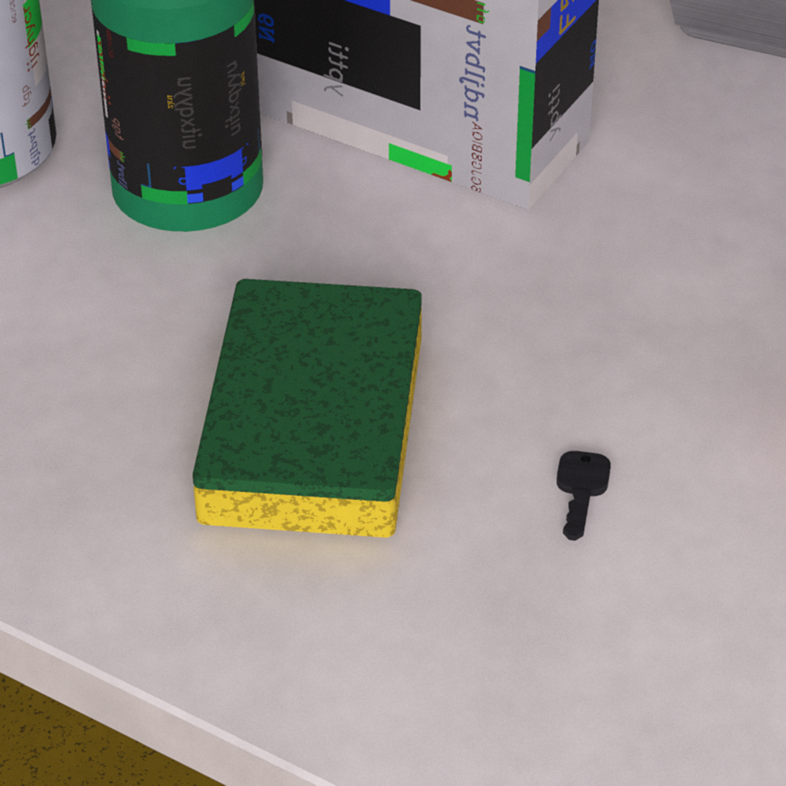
The segment joining the sponge @ (310, 409) and the key @ (581, 486) has a length of 106 millimeters.
The camera sees the spot at pixel (400, 119) at a depth of 999 millimeters.
The distance between the lens and the sponge @ (310, 409) is 864 millimeters.
The image puts the key @ (581, 486) at a depth of 865 millimeters.
The spot at pixel (460, 82) sits 967 millimeters from the camera.
The distance from the camera to the spot at pixel (485, 181) is 994 millimeters.
